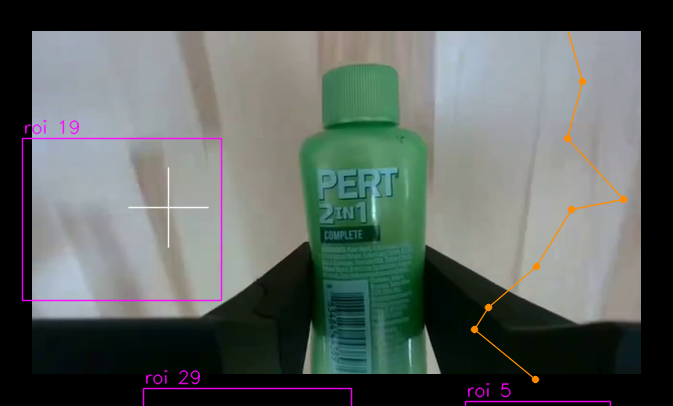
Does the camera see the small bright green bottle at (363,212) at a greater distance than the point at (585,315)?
No.

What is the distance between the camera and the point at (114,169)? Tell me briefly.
Relative to the camera, the point at (114,169) sits at a depth of 0.135 metres.

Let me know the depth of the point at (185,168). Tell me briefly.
The z-distance from the camera to the point at (185,168) is 0.134 metres.

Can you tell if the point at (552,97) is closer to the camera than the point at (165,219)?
Yes.

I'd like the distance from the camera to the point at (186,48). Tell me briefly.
Along the camera's viewing axis, the point at (186,48) is 0.119 metres out.

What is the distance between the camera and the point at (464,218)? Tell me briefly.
Looking through the camera, the point at (464,218) is about 0.138 metres away.

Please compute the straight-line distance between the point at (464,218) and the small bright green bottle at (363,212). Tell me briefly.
The point at (464,218) and the small bright green bottle at (363,212) are 0.077 metres apart.

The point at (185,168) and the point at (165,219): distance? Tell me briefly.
The straight-line distance between the point at (185,168) and the point at (165,219) is 0.027 metres.

